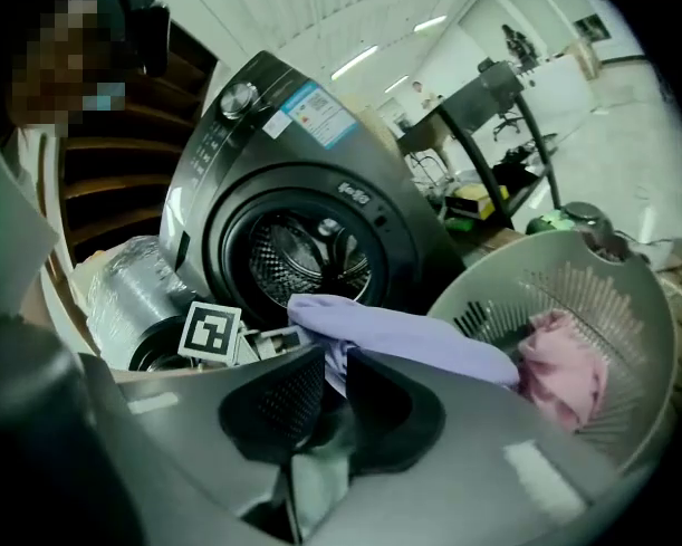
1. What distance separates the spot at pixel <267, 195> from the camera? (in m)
0.265 m
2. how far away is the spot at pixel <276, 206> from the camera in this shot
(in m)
0.275 m
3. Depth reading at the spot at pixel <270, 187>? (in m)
0.254 m
